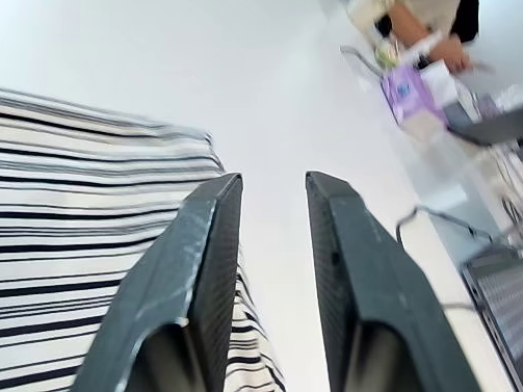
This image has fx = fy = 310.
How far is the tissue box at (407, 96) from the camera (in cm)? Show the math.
Actual size: about 16.1 cm
Edges: (392, 71), (431, 136)
Size in pixels = sqrt((431 - 392)^2 + (136 - 71)^2) = 76 px
Depth = focal length * actual size / size in pixels = 310 * 16.1 / 76 = 65.7 cm
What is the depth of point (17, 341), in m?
0.140
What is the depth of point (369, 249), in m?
0.063
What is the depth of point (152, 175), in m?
0.225
